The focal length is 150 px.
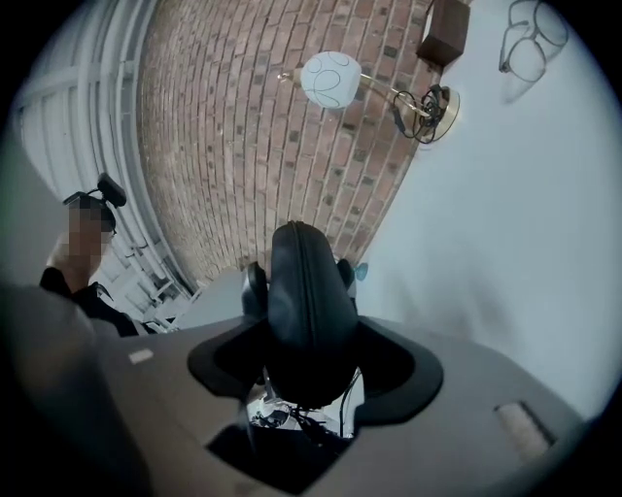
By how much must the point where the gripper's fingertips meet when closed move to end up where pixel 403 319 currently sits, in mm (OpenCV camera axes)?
(177, 92, 130)

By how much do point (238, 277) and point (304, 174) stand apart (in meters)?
0.74

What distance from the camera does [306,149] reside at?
0.47 metres

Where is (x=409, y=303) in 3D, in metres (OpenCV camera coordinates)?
(0.181, 0.114, 0.240)

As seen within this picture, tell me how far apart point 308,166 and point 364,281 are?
18.84 inches

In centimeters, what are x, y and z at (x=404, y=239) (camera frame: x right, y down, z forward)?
(22.8, -1.1, 33.7)

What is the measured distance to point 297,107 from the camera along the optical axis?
38.4 centimetres

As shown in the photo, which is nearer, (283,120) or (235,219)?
(283,120)

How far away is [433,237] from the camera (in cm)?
22.7

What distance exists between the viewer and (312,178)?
523 millimetres

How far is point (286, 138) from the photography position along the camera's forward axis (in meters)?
0.46

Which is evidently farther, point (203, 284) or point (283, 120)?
point (203, 284)

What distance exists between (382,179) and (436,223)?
0.30 m

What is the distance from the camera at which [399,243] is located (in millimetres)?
360

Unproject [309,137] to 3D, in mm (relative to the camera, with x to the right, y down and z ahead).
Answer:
(-17, -365, 438)

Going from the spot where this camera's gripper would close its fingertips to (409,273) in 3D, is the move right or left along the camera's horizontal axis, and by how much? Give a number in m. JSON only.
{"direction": "right", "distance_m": 0.207}

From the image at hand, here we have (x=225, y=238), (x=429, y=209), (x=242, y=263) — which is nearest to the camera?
(x=429, y=209)

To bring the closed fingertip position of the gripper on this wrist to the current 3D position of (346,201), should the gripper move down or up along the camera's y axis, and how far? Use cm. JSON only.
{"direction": "up", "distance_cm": 21.5}

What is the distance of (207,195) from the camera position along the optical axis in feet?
2.28

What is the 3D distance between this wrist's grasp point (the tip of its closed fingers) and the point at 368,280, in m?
0.45

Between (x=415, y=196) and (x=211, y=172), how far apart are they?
2.824ft

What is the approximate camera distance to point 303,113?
0.39 metres

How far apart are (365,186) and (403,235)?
0.24 meters

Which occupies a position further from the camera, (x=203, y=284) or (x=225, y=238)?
(x=203, y=284)

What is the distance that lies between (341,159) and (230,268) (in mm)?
916

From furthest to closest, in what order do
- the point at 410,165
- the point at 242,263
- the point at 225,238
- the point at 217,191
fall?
the point at 242,263 → the point at 225,238 → the point at 217,191 → the point at 410,165

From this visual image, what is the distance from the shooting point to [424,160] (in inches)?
12.34
